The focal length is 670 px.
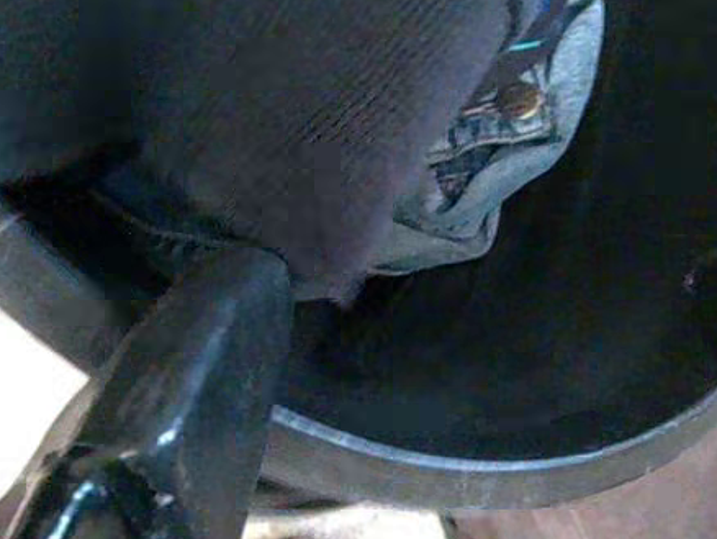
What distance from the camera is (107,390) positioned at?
65mm

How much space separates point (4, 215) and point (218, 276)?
0.039m

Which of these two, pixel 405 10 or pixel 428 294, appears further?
pixel 428 294

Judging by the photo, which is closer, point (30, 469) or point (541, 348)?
point (30, 469)

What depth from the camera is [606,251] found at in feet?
0.925

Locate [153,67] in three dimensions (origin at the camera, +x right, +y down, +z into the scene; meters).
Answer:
(-0.030, -0.029, 0.097)

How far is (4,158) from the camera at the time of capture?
9.8 centimetres

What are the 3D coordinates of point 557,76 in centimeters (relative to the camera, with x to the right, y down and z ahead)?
(8.8, -8.6, 28.7)

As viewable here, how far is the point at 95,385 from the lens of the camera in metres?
0.068

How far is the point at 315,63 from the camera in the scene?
0.301 ft

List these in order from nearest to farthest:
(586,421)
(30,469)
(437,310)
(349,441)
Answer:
(30,469) < (349,441) < (586,421) < (437,310)

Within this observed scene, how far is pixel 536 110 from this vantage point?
11.20 inches

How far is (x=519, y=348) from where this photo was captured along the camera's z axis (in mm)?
254

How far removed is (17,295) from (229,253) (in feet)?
0.105

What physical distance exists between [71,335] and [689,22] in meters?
0.286

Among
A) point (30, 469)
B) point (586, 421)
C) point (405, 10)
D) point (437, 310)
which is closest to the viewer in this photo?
point (30, 469)

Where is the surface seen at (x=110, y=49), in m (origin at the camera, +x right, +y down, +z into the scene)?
(-0.035, -0.031, 0.095)

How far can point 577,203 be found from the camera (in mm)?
303

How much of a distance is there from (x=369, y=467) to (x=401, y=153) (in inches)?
2.61

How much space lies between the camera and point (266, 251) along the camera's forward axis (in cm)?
9.2

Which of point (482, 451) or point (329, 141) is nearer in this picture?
point (329, 141)

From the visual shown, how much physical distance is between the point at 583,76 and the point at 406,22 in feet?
0.769

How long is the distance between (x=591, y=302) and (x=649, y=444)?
9.4 cm
